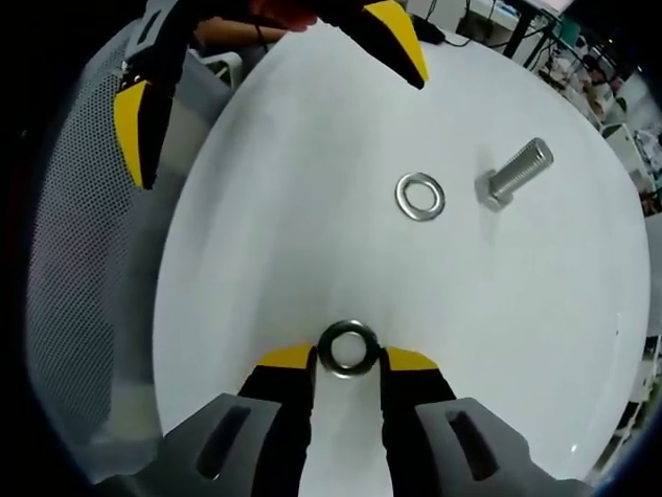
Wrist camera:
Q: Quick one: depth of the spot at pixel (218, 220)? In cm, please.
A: 14.4 centimeters
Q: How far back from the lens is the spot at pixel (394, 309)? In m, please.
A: 0.125 meters
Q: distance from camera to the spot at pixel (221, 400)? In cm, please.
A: 5.5 centimeters
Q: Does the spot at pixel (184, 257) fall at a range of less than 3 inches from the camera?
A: no
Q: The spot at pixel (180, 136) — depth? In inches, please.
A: 6.3 inches
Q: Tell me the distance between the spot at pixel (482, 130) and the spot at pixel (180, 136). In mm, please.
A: 289 millimeters
